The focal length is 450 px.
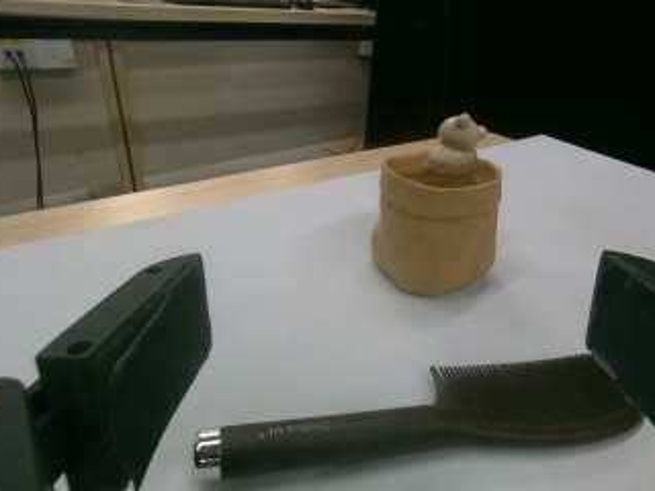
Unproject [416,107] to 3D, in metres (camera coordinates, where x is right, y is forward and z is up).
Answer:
(0.280, 1.375, 0.432)

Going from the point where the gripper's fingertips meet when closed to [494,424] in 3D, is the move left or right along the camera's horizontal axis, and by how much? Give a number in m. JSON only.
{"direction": "right", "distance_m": 0.058}

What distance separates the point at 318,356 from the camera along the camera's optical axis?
238 mm

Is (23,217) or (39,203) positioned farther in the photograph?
(39,203)

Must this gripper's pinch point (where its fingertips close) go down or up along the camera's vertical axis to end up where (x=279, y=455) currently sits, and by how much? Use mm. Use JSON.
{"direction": "down", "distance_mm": 73}

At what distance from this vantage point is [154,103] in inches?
54.04

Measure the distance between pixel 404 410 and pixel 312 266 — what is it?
0.451 ft

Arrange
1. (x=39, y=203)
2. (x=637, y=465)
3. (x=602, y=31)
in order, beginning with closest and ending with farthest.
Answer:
(x=637, y=465)
(x=602, y=31)
(x=39, y=203)

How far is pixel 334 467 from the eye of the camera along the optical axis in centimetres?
18.4

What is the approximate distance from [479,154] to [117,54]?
112.7cm

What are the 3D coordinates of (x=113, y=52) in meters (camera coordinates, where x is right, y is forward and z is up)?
(-0.581, 1.243, 0.528)

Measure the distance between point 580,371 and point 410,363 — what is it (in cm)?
9.1

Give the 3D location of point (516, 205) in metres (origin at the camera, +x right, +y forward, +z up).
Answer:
(0.182, 0.417, 0.038)

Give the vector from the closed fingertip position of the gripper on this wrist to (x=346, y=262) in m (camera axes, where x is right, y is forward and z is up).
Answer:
(-0.002, 0.205, -0.005)

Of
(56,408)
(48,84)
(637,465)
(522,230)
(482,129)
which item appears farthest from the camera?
(48,84)

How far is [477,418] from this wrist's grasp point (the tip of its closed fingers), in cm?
12.0

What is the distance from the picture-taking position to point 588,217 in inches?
15.84

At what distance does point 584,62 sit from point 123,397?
1130mm

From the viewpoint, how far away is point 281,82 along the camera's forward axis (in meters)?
1.574

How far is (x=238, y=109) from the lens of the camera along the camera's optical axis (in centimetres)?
153.4

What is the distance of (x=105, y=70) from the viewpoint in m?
1.242

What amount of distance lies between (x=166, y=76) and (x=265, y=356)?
1.330 metres

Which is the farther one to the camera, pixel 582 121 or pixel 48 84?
pixel 48 84

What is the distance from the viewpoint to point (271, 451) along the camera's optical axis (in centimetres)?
17.1

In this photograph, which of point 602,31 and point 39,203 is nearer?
point 602,31

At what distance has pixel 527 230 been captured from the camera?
1.236ft

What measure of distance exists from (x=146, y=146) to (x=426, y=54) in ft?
2.967
